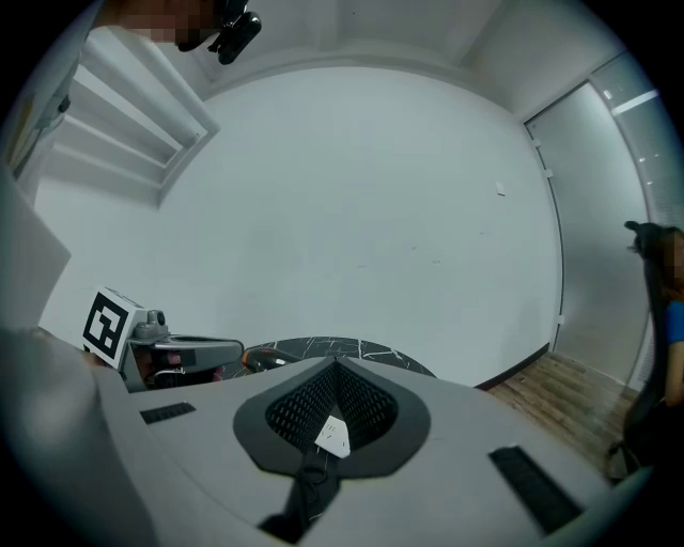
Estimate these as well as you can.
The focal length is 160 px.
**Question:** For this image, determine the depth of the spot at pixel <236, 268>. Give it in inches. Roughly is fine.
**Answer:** 28

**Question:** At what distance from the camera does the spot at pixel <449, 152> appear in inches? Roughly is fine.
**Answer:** 28

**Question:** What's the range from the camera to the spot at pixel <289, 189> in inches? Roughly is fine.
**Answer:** 28

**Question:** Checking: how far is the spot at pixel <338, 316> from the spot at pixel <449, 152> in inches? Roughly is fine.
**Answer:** 45

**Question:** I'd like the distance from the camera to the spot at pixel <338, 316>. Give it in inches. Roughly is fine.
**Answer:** 28

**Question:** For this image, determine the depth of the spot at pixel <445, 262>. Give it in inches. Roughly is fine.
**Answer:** 29

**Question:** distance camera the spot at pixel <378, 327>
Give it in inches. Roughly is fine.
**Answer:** 29

